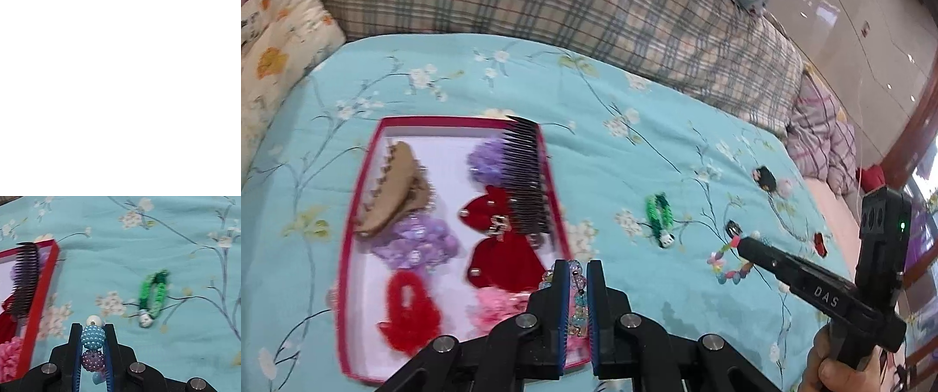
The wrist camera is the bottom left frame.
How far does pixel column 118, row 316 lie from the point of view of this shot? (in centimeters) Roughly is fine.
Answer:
27 centimeters.
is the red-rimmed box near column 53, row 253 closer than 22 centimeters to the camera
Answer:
No.
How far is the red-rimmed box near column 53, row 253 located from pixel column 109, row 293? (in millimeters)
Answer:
138 millimeters.
